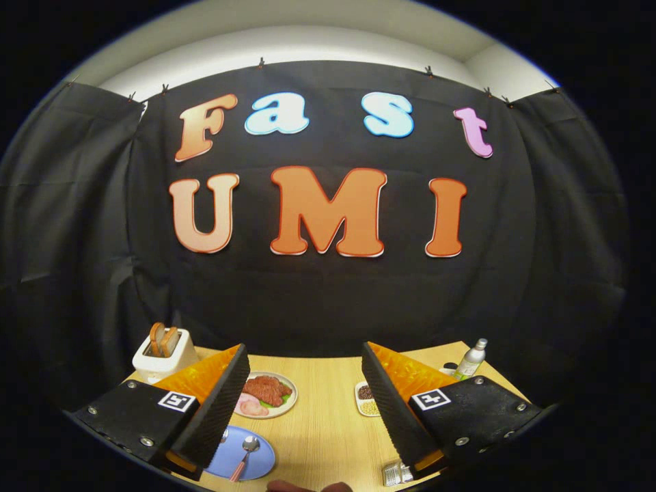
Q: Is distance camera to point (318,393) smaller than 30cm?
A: No
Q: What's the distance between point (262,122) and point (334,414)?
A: 99.2cm
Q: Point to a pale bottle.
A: (471,359)
